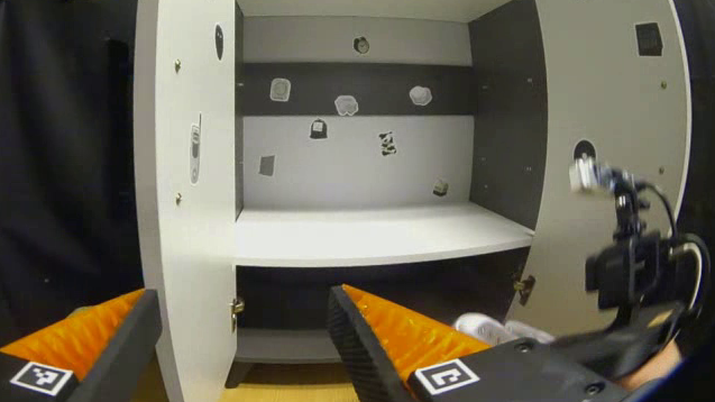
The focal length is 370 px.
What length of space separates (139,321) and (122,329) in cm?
1.3

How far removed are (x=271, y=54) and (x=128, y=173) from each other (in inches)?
20.46

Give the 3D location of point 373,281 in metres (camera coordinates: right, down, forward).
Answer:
(0.043, 0.200, 0.780)

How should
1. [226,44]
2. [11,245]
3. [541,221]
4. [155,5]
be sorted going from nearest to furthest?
[155,5] → [226,44] → [541,221] → [11,245]

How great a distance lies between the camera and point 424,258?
1.674 feet

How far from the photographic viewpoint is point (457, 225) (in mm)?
628

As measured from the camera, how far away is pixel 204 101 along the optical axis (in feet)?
0.889

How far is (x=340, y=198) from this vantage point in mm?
759

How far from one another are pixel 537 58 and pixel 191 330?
0.609 meters

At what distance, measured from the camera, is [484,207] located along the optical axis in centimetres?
73.3

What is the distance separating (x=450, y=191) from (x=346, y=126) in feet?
0.973

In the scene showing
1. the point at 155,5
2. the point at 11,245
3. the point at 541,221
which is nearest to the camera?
the point at 155,5

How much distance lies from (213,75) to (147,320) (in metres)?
0.261

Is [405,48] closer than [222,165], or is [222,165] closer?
[222,165]

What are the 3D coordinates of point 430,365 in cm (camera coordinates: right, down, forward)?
(2.8, 6.0, 10.4)

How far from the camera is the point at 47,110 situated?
626 millimetres

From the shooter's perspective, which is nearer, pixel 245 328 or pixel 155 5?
pixel 155 5

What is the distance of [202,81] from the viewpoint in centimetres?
26.2

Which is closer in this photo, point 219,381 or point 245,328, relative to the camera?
point 219,381

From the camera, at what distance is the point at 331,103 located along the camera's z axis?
27.41 inches

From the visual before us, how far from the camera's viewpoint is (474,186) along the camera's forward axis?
780 millimetres

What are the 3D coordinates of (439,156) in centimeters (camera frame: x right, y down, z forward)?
(18.4, -10.1, 78.1)

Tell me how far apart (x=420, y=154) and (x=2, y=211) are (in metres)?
1.066
